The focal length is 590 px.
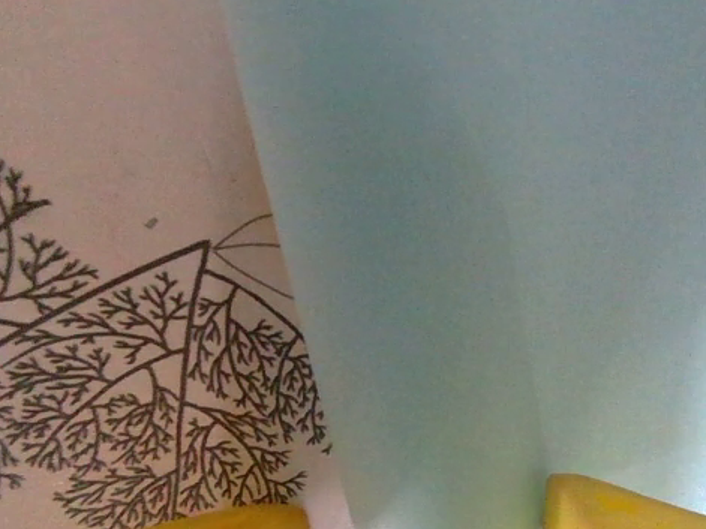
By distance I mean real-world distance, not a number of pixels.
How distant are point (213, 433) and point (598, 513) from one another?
0.053 meters

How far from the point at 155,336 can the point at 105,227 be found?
0.049 ft

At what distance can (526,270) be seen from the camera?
7.8cm

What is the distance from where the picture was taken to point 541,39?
2.67 inches

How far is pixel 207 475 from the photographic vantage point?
8.3 cm

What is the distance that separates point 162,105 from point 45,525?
59 mm

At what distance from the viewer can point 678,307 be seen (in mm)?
84

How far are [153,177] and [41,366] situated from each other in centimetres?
2.8

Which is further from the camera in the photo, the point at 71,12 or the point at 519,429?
the point at 519,429

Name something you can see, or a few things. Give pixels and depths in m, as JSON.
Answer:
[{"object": "table", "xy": [71, 113], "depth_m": 0.066}]

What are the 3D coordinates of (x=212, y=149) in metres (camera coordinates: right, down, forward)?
(-0.016, -0.013, 0.069)

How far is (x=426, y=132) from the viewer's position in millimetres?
70

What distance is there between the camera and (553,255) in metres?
0.077

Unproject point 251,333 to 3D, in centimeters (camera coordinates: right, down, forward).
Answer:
(-1.3, 0.9, 7.7)

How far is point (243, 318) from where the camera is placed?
76mm

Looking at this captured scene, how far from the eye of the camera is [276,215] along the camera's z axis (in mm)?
73

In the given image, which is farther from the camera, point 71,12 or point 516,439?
point 516,439
